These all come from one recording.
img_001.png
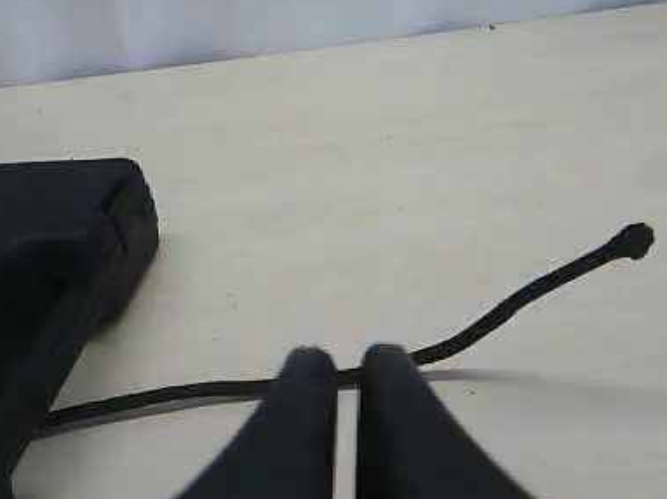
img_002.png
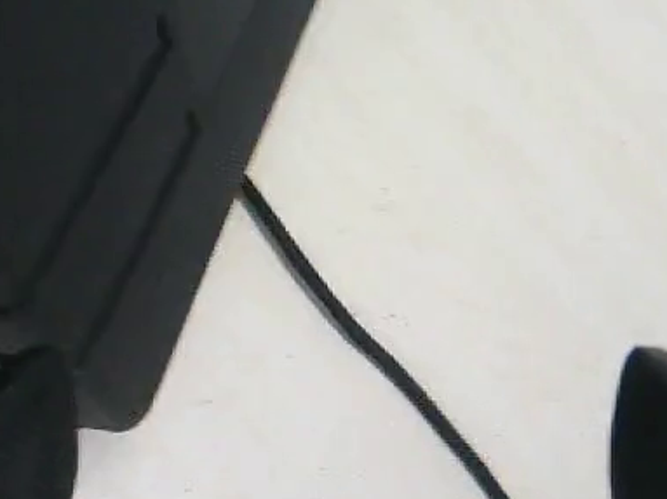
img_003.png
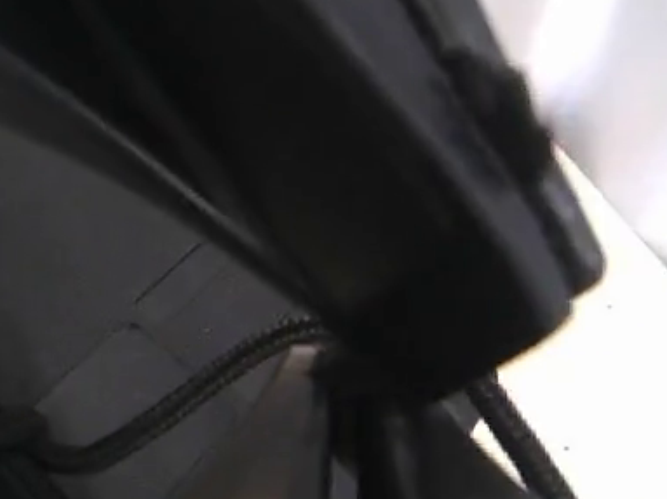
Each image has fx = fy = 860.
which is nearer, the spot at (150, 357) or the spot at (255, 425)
the spot at (255, 425)
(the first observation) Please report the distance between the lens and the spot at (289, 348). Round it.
16 inches
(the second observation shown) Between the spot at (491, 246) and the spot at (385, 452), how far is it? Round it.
5 inches
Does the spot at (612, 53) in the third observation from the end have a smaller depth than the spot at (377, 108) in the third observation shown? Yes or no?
no
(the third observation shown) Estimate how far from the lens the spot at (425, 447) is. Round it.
3 inches
